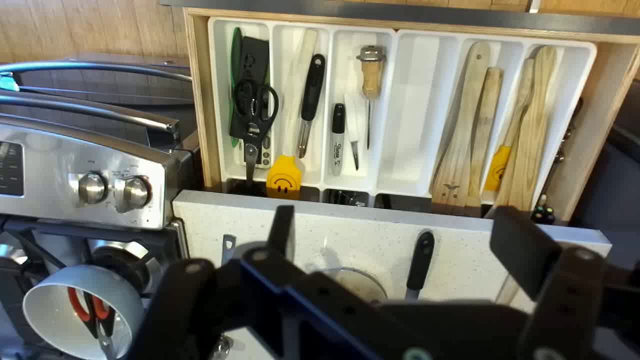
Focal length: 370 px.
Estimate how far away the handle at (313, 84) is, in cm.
61.3
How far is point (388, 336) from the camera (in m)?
0.074
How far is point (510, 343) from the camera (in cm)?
8.3
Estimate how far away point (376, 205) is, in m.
0.687
